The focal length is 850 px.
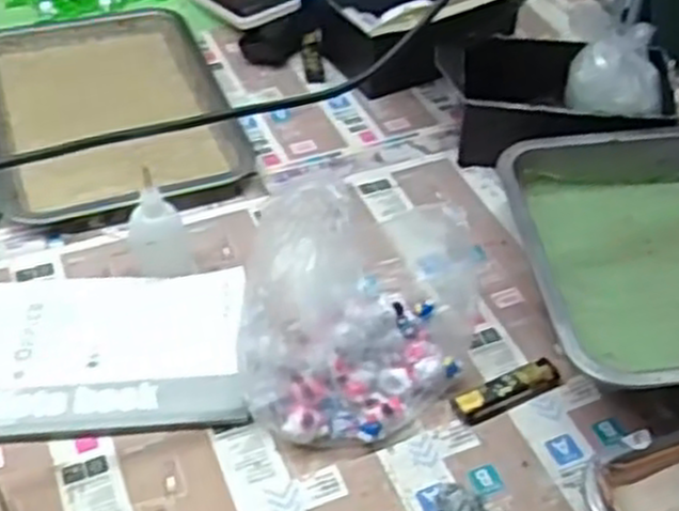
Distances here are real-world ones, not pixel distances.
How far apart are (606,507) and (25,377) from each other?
38.3cm

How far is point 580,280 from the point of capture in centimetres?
62.2

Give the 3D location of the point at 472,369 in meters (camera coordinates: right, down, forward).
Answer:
(0.093, 0.080, 0.589)

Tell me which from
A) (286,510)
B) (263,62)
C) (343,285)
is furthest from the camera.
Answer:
(263,62)

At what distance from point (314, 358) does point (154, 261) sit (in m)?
0.157

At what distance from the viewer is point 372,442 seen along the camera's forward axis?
0.543m

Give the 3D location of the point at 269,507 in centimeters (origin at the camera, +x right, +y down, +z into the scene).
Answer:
(-4.2, 15.4, 51.6)

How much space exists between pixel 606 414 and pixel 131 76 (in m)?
0.555

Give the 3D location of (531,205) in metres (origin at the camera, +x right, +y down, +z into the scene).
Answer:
(0.151, -0.039, 0.666)

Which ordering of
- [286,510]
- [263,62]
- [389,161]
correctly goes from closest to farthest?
[286,510]
[389,161]
[263,62]

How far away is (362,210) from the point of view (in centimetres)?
71.1

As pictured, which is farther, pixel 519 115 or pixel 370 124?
pixel 370 124

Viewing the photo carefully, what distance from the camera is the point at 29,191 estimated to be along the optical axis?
70.7cm

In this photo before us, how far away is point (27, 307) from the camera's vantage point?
2.046 feet

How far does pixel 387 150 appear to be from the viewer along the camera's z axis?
2.503 feet

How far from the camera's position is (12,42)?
864 mm

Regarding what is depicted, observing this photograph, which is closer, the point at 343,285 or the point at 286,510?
the point at 286,510

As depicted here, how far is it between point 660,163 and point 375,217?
0.237m

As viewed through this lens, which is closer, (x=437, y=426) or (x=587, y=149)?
(x=437, y=426)

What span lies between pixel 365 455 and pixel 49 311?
0.254 meters

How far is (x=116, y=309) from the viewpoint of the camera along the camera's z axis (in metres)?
0.623

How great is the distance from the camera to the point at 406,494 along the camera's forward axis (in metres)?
0.524

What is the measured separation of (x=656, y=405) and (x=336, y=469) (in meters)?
0.218
